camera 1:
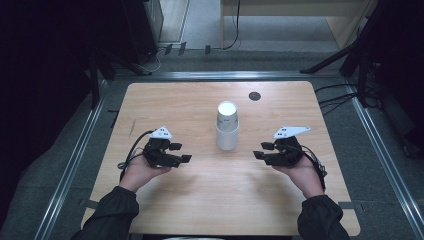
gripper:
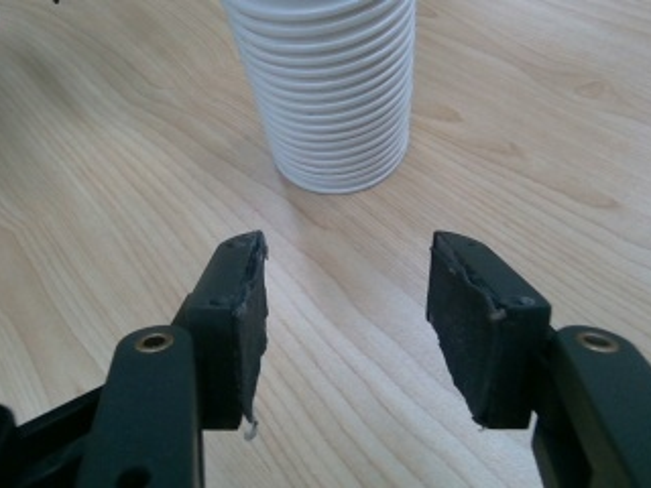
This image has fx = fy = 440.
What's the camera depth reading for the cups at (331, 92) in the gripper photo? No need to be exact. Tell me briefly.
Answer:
Around 17 cm.
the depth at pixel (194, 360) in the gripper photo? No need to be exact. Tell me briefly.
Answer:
Roughly 6 cm.
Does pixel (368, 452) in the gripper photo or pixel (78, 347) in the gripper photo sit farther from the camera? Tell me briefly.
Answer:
It's pixel (78, 347) in the gripper photo.
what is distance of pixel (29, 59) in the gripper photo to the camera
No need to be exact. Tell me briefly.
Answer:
Pixel (29, 59) in the gripper photo sits about 32 cm away.
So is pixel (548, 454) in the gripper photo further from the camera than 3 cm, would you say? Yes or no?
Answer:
Yes.
